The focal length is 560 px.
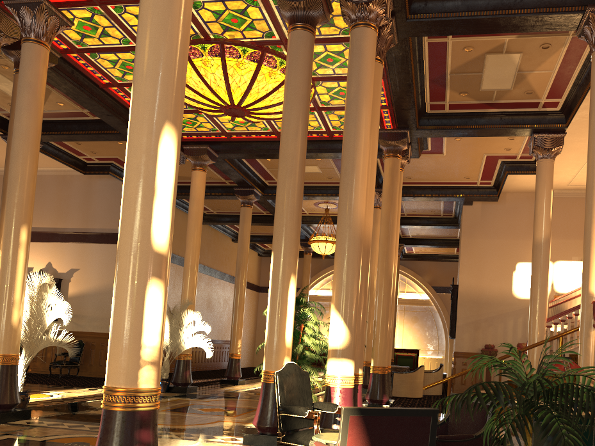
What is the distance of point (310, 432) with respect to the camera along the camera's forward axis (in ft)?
16.1

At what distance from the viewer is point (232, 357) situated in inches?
641

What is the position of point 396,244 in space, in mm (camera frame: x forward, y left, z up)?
(12488, -2234, -483)

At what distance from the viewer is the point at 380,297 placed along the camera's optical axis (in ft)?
37.4

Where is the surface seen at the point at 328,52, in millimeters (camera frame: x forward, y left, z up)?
(9943, -507, 2806)

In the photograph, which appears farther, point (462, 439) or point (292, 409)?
point (292, 409)

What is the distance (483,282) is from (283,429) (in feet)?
42.7

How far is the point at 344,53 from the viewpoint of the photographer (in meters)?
9.91

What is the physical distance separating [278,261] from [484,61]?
532 cm

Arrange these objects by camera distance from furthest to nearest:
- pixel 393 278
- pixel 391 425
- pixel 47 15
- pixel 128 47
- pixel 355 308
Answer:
pixel 393 278 > pixel 128 47 > pixel 47 15 > pixel 355 308 > pixel 391 425

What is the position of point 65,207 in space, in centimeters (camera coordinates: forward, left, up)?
(1804, 710, 39)

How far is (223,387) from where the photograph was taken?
590 inches

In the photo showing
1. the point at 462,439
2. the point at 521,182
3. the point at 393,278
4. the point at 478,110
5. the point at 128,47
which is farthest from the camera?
the point at 521,182

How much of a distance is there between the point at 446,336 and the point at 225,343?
426 inches

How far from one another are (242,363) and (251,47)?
2044 cm

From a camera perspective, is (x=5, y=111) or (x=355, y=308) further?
(x=5, y=111)

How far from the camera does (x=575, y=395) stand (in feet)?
9.19

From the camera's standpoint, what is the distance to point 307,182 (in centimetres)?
1719

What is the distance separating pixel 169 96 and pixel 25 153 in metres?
5.30

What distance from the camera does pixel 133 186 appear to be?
152 inches

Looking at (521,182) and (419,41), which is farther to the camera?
(521,182)

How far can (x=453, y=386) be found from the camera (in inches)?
634

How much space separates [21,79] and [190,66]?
2.68 meters
